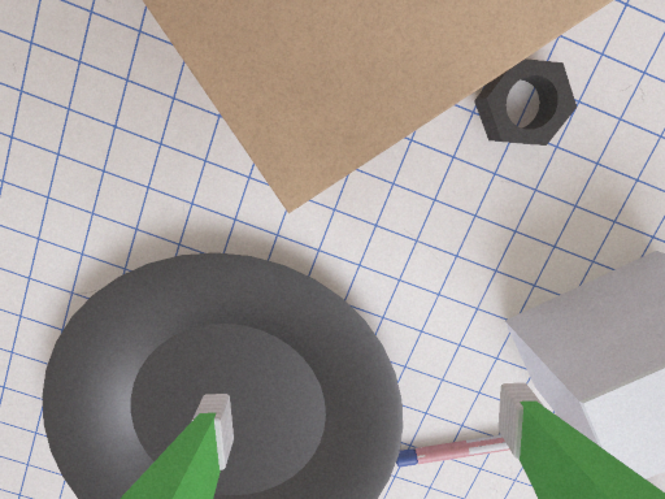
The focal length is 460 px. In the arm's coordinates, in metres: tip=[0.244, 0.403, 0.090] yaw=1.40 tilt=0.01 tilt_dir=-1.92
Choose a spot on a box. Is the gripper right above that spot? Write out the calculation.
Box: pixel (604, 360)
Where the gripper would land: (356, 338)
Offset right in the image ≈ 0.090 m
Offset up in the image ≈ 0.008 m (measured parallel to the ground, though from here the point appears below the landing spot)
Image right, in the arm's axes = (cos(yaw), sin(yaw)) = (cos(1.40), sin(1.40)) = (0.170, 0.985)
Image up, in the arm's axes = (-sin(yaw), cos(yaw)) = (-0.985, 0.170)
Move = offset right × image right + offset up × image up = 0.090 × (0.170, 0.985) + 0.008 × (-0.985, 0.170) = (0.007, 0.090) m
New position = tip + move = (0.244, 0.403) + (0.007, 0.090) = (0.251, 0.493) m
Distance to move = √(0.007² + 0.090²) = 0.090 m
Lined up (within 0.02 m)? 0.090 ≥ 0.02, so no
